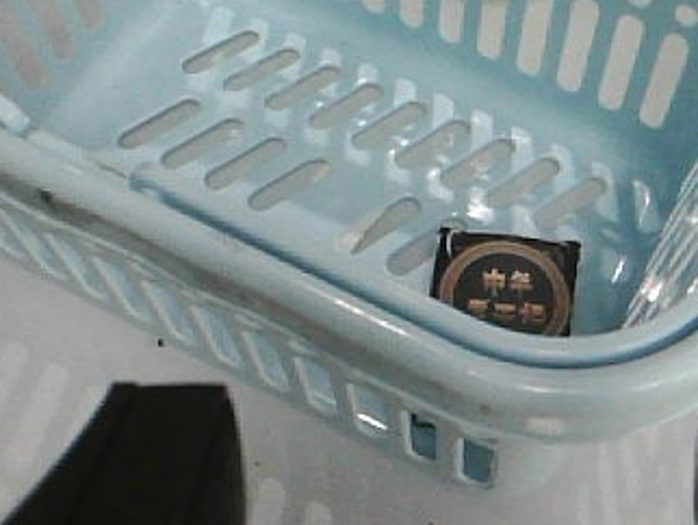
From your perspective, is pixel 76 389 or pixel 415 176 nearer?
pixel 76 389

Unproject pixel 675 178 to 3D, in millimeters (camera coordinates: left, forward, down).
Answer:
(-136, 434, -34)

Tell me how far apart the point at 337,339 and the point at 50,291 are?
0.786ft

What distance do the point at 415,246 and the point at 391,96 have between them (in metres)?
0.08

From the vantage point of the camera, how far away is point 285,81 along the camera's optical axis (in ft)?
1.58

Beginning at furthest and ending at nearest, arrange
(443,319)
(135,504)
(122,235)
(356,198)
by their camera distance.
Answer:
(356,198), (122,235), (443,319), (135,504)

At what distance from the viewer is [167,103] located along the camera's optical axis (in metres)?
0.48

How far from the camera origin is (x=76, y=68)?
0.47 meters

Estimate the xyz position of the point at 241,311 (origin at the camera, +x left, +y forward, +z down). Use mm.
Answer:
(24, 247, 11)

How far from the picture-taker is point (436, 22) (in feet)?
1.50

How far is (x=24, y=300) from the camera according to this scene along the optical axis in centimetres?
44.1

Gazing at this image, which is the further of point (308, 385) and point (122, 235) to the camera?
point (308, 385)

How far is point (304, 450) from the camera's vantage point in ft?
1.33

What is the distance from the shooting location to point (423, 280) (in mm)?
428

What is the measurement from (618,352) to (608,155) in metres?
0.25

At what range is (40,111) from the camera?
459 millimetres

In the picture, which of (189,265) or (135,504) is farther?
(189,265)

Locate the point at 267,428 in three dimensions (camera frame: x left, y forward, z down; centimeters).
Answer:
(3.0, 41.1, 6.1)

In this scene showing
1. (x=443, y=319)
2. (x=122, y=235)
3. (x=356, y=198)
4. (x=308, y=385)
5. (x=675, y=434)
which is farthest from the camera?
(x=356, y=198)

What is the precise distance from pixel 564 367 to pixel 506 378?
13 millimetres

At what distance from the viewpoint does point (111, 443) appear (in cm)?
10.4

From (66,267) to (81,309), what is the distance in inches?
1.52

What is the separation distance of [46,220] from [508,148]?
0.810ft
